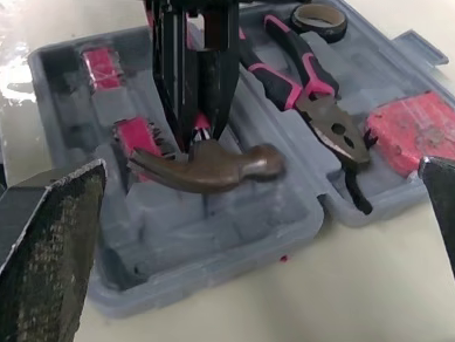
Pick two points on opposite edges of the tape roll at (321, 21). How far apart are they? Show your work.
Physical span: about 4.1 cm
Edge pixels: (293, 12), (345, 29)
Span in the image = sqrt((345 - 293)^2 + (29 - 12)^2) = 55 px
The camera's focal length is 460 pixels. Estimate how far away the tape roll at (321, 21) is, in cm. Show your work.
Distance from the camera = focal length * physical span / span in the image = 460 * 4.1 / 55 = 34.3 cm
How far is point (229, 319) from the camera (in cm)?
20.7
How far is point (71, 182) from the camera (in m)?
0.083
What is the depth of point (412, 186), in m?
0.246
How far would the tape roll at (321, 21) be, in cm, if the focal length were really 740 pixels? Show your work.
Distance from the camera = focal length * physical span / span in the image = 740 * 4.1 / 55 = 55.2 cm
